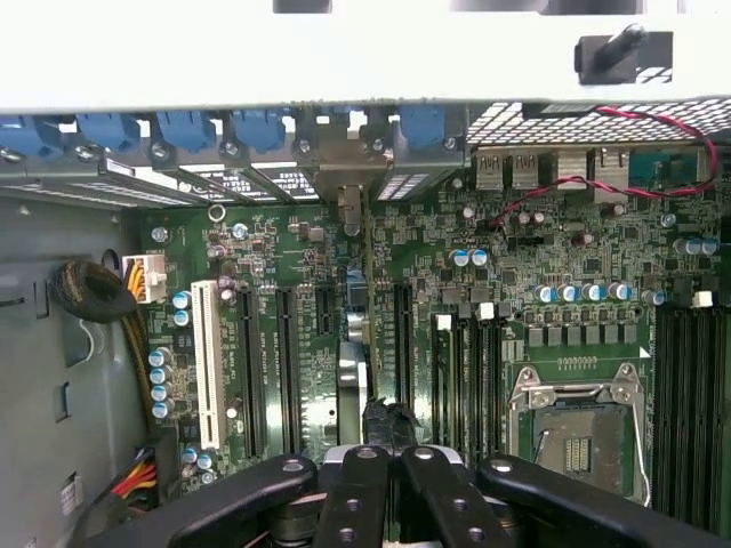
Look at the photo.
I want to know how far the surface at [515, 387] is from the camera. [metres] ~0.244 metres
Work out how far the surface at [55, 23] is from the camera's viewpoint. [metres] ~0.082 metres
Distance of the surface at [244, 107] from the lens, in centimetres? ~8.6 centimetres
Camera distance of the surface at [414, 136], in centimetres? ~11.8 centimetres
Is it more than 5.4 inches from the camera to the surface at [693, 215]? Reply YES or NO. YES
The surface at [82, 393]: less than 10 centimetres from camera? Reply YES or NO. NO
